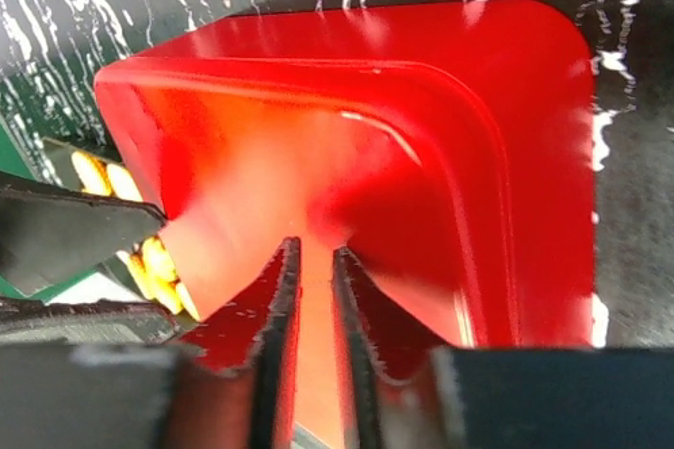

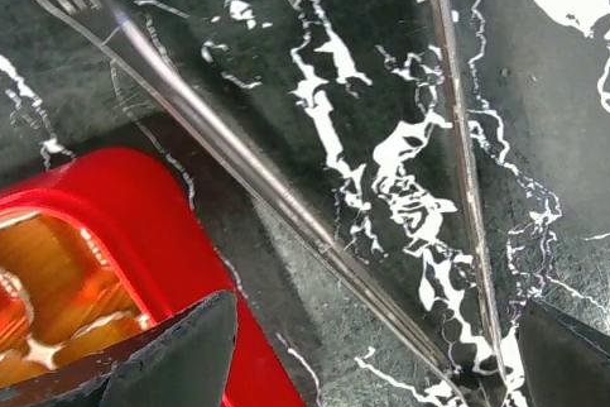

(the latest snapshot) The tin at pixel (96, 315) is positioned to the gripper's left.
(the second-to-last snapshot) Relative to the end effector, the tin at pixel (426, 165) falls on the right.
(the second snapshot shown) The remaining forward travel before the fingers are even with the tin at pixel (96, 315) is two centimetres.
